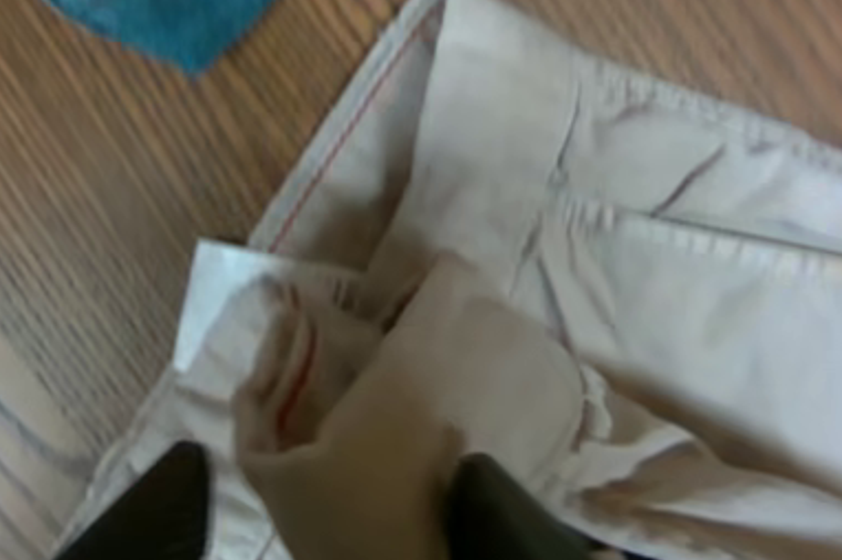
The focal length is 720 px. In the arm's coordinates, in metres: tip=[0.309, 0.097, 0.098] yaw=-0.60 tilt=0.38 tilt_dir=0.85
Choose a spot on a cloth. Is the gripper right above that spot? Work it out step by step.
Cloth: pixel (790, 303)
Spot straight below the gripper: (312, 320)
Gap right in the picture ≈ 0.137 m
Gap up in the picture ≈ 0.005 m
Picture right, in the arm's axes = (cos(yaw), sin(yaw)) = (cos(-0.60), sin(-0.60)) = (0.825, -0.565)
Picture up, in the arm's axes = (-sin(yaw), cos(yaw)) = (0.565, 0.825)
Move = gap right * picture right + gap up * picture up = 0.137 * (0.825, -0.565) + 0.005 * (0.565, 0.825) = (0.116, -0.073) m
Target = tip + move = (0.309, 0.097) + (0.116, -0.073) = (0.425, 0.024) m
Length of the move = sqrt(0.116^2 + (-0.073)^2) = 0.137 m
Lined up (within 0.02 m)? 0.137 >= 0.02, so no
